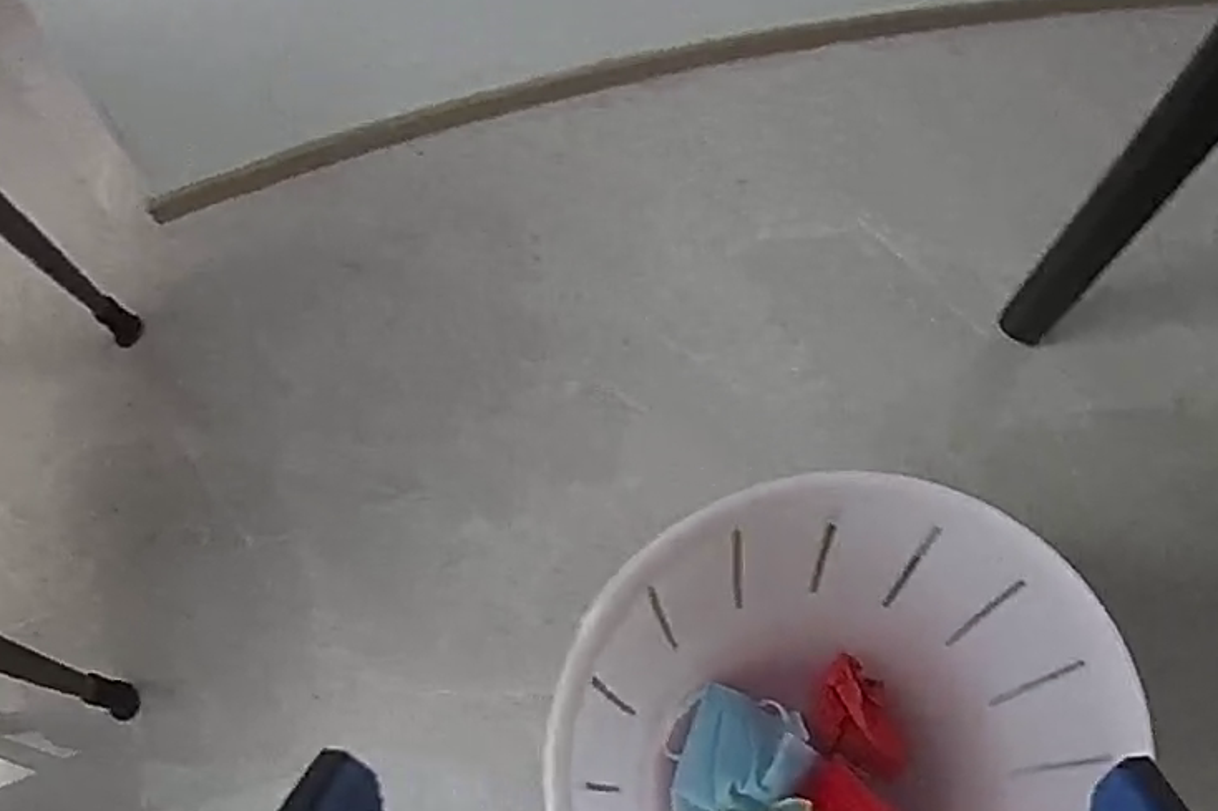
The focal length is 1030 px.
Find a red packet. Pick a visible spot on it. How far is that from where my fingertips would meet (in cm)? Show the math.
Where the fingertips would meet: pixel (730, 780), depth ≈ 13.1 cm
Red packet: pixel (848, 718), depth ≈ 60.7 cm
Forward = object depth - fingertip depth = 60.7 - 13.1 = 47.6 cm
Right of the fingertips ≈ 7.0 cm
Down from the fingertips ≈ 8.9 cm
Straight-line distance = sqrt(forward^2 + right^2 + down^2) = sqrt(47.6^2 + 7.0^2 + 8.9^2) = 48.9 cm
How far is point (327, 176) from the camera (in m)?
1.08
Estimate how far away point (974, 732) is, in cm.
55.5
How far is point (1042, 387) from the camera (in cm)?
105.9
